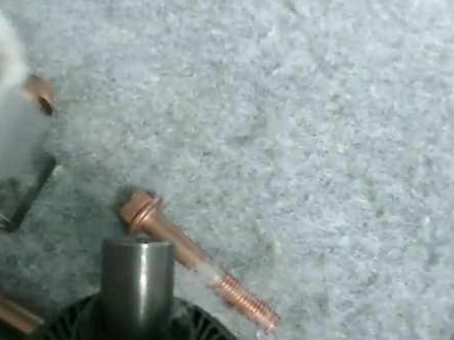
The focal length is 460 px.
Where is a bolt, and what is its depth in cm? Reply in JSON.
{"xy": [142, 215], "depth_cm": 16.8}
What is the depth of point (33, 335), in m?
0.10
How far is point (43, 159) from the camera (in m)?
0.18
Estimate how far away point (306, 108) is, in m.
0.21
